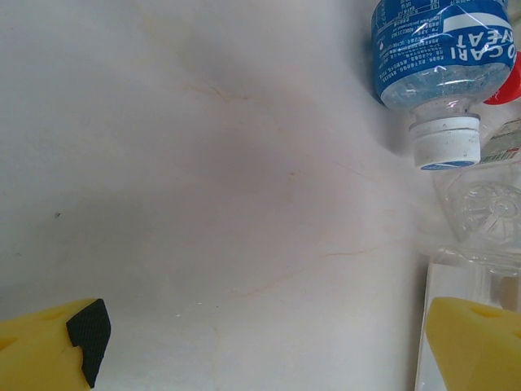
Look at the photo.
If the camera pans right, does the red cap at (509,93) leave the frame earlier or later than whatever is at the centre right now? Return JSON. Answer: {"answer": "later"}
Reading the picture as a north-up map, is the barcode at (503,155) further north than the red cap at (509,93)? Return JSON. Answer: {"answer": "no"}
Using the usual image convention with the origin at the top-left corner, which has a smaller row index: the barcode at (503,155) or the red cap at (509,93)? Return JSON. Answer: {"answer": "the red cap"}
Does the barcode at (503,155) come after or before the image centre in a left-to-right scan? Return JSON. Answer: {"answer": "after"}
